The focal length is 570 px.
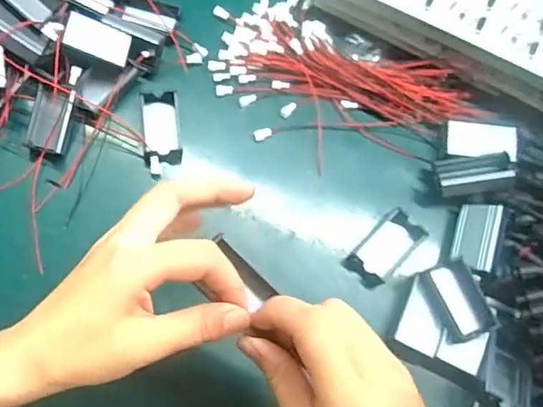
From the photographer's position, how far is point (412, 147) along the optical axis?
0.468 metres

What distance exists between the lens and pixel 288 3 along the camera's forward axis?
48.3 cm

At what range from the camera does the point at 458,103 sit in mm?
486

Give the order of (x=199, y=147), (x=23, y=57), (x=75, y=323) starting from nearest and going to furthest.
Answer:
(x=75, y=323)
(x=23, y=57)
(x=199, y=147)

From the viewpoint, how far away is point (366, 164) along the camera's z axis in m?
0.457

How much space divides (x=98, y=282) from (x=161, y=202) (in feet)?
0.193

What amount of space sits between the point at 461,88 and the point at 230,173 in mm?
202

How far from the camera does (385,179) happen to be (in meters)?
0.459

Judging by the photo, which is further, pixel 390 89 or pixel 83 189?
pixel 390 89

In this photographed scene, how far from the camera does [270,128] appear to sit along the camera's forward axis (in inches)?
17.79

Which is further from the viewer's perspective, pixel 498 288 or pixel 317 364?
pixel 498 288

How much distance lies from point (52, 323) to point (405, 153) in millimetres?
305

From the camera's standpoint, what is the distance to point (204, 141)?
0.445 meters

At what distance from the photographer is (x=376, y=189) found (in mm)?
456

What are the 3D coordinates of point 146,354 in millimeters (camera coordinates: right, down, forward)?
(-62, 75, 277)

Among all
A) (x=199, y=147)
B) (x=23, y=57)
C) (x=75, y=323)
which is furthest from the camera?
(x=199, y=147)

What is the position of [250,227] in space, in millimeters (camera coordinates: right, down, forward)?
(-17, 18, 428)

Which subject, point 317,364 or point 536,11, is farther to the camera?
point 536,11

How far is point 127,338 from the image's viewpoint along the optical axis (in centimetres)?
27.2

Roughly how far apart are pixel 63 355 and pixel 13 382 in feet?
0.095

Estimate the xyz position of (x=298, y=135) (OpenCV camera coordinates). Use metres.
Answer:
(0.019, -0.053, 0.454)

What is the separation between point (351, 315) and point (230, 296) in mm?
63

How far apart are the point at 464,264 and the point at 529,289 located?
0.139 ft
